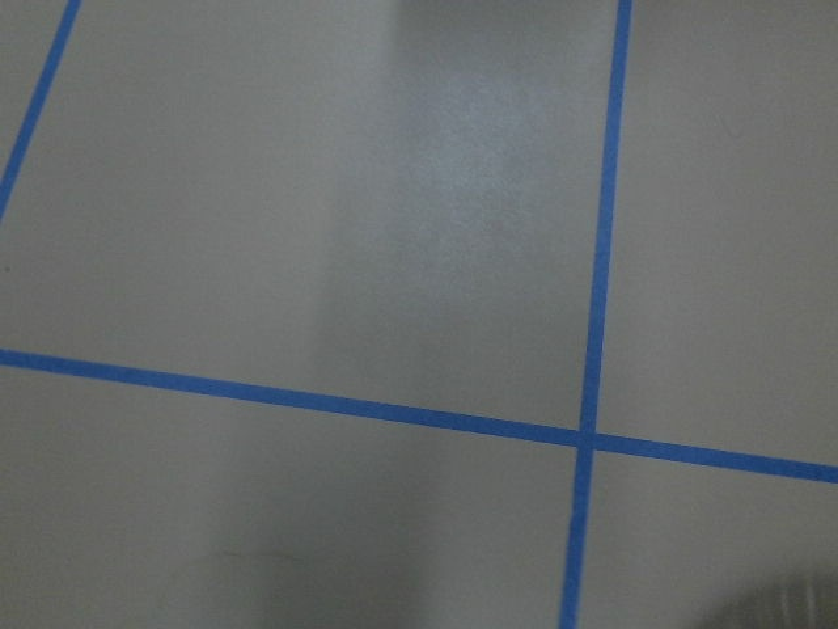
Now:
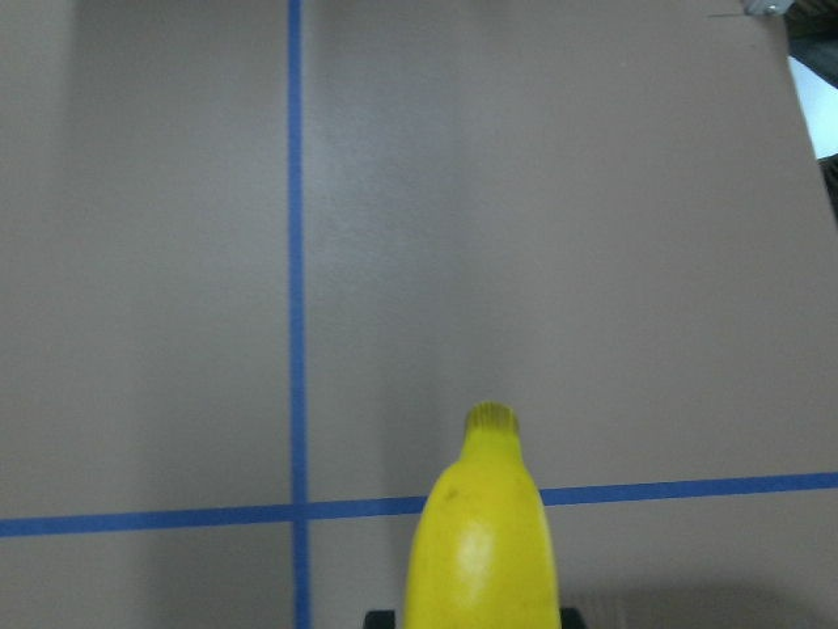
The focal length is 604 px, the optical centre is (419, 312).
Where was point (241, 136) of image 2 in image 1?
[559, 62]
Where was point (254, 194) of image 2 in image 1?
[568, 121]
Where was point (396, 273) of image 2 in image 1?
[709, 222]
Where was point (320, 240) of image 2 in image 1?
[632, 177]
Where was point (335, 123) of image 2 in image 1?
[656, 61]
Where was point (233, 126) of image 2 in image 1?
[552, 50]
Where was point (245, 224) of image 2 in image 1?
[557, 150]
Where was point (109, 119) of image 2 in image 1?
[430, 28]
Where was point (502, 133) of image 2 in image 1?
[832, 93]
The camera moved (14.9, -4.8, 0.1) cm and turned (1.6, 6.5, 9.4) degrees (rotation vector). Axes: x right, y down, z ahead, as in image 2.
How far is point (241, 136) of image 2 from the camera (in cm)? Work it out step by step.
Match in image 1: (559, 62)
Lens distortion: small
Without the rotation = (559, 62) rotated by (-1.6, -6.5, -9.4) degrees = (448, 72)
Disparity in x = 448 - 241 = 207 px
Pixels from centre = 448 - 419 = 29 px
Depth = (focal length × move right - pixels from centre × move ahead) / disparity = (604 × 14.9 - 29 × 0.1) / 207 = (8999.6 - 2.9) / 207 = 8996.7 / 207 = 43.5 cm
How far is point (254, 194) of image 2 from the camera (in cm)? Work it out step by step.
Match in image 1: (568, 121)
Lens distortion: small
Without the rotation = (568, 121) rotated by (-1.6, -6.5, -9.4) degrees = (466, 127)
Disparity in x = 466 - 254 = 212 px
Pixels from centre = 466 - 419 = 47 px
Depth = (focal length × move right - pixels from centre × move ahead) / disparity = (604 × 14.9 - 47 × 0.1) / 212 = (8999.6 - 4.7) / 212 = 8994.9 / 212 = 42.4 cm
